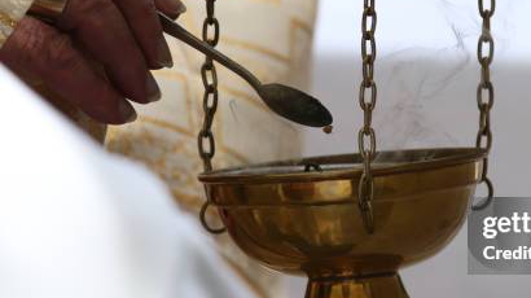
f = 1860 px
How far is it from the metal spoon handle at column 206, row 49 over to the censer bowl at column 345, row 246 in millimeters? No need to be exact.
approx. 101 mm
